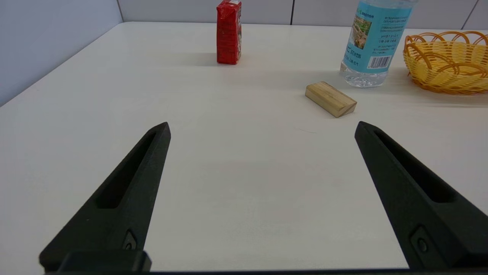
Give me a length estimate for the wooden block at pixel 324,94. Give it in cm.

About 6.6 cm.

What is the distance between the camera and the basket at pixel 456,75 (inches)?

About 12.6 in.

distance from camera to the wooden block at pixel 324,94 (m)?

About 0.312 m.

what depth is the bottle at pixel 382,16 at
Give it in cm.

About 29.6 cm.

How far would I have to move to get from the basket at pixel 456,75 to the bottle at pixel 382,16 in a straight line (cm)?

About 13.1 cm.

